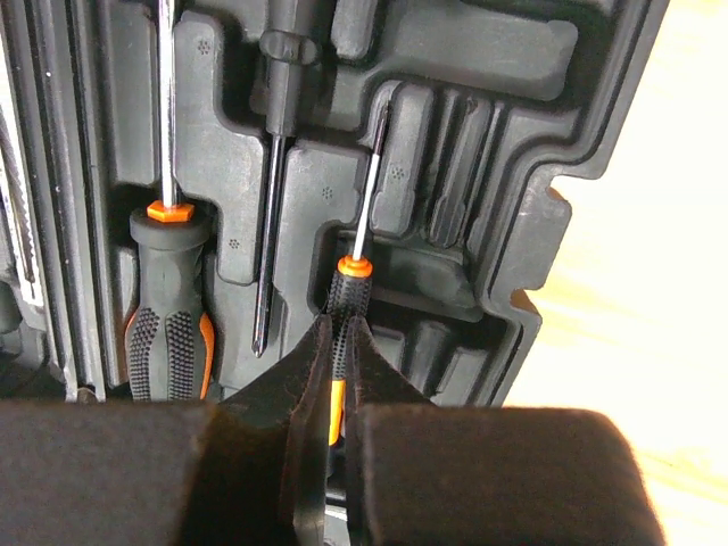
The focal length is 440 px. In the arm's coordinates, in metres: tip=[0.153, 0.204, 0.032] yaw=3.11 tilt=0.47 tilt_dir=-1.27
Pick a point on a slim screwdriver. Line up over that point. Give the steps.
Slim screwdriver: pixel (349, 292)
Spot straight below the gripper: (341, 328)
Gap right in the image ≈ 0.004 m
Gap up in the image ≈ 0.014 m
Image right, in the arm's axes = (cos(yaw), sin(yaw)) = (cos(3.11), sin(3.11)) = (-1.000, 0.032)
Image up, in the arm's axes = (-sin(yaw), cos(yaw)) = (-0.032, -1.000)
Move = gap right × image right + gap up × image up = 0.004 × (-1.000, 0.032) + 0.014 × (-0.032, -1.000) = (-0.004, -0.014) m
Target = tip + move = (0.153, 0.204) + (-0.004, -0.014) = (0.149, 0.190) m
Length of the move = √((-0.004)² + (-0.014)²) = 0.015 m
Lined up to begin with (within 0.02 m)? 0.015 < 0.02, so yes
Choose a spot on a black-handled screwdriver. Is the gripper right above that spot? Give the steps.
Black-handled screwdriver: pixel (299, 23)
Spot straight below the gripper: (341, 328)
Gap right in the image ≈ -0.010 m
Gap up in the image ≈ 0.091 m
Image right, in the arm's axes = (cos(yaw), sin(yaw)) = (cos(3.11), sin(3.11)) = (-1.000, 0.032)
Image up, in the arm's axes = (-sin(yaw), cos(yaw)) = (-0.032, -1.000)
Move = gap right × image right + gap up × image up = -0.010 × (-1.000, 0.032) + 0.091 × (-0.032, -1.000) = (0.007, -0.091) m
Target = tip + move = (0.153, 0.204) + (0.007, -0.091) = (0.160, 0.113) m
Length of the move = √(0.007² + (-0.091)²) = 0.091 m
Lined up (within 0.02 m)? 0.091 ≥ 0.02, so no
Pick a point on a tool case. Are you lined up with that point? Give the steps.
Tool case: pixel (509, 93)
Spot straight below the gripper: (341, 328)
Gap right in the image ≈ 0.046 m
Gap up in the image ≈ 0.073 m
Image right, in the arm's axes = (cos(yaw), sin(yaw)) = (cos(3.11), sin(3.11)) = (-1.000, 0.032)
Image up, in the arm's axes = (-sin(yaw), cos(yaw)) = (-0.032, -1.000)
Move = gap right × image right + gap up × image up = 0.046 × (-1.000, 0.032) + 0.073 × (-0.032, -1.000) = (-0.048, -0.072) m
Target = tip + move = (0.153, 0.204) + (-0.048, -0.072) = (0.105, 0.132) m
Length of the move = √((-0.048)² + (-0.072)²) = 0.087 m
Lined up (within 0.02 m)? 0.087 ≥ 0.02, so no
